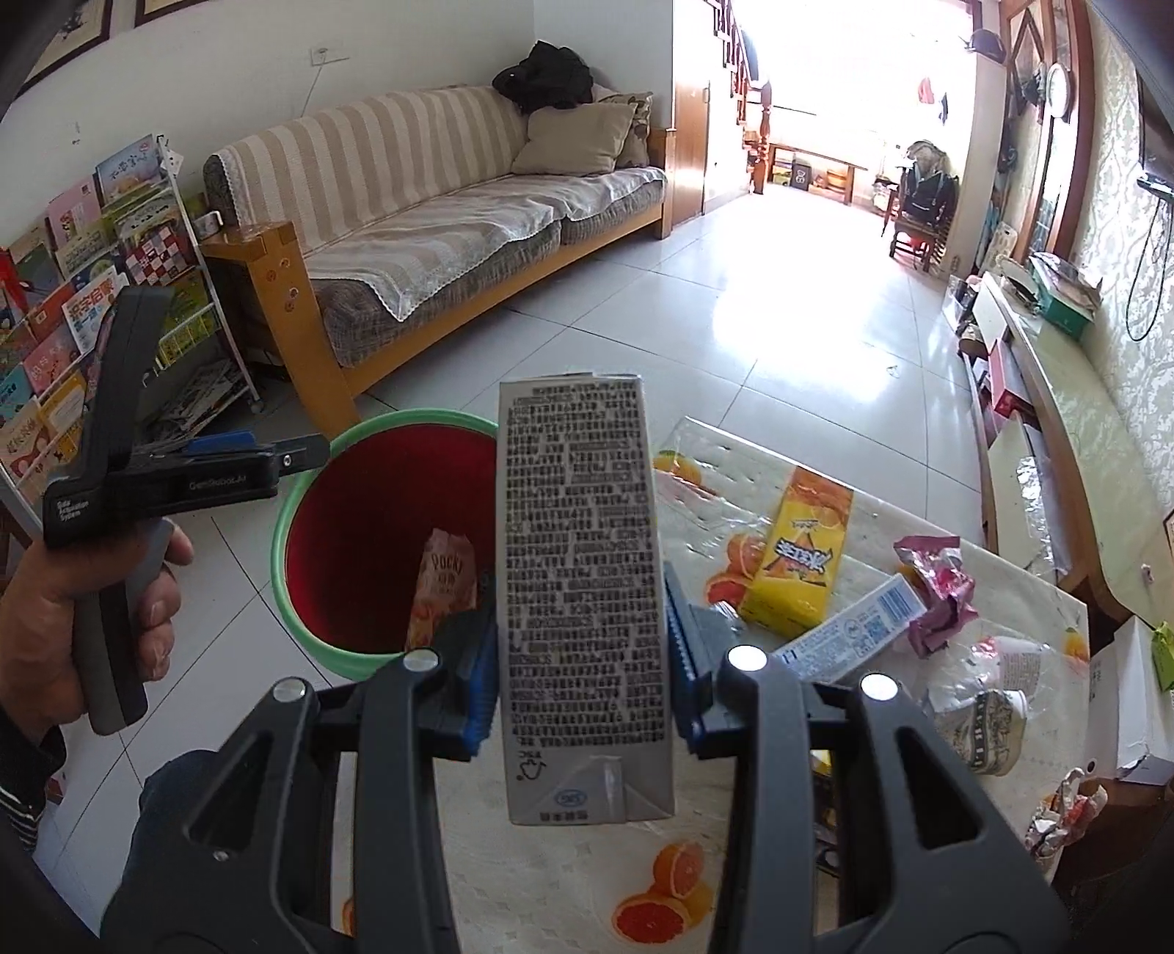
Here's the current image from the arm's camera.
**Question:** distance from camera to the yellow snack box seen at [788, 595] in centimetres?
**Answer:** 26.0

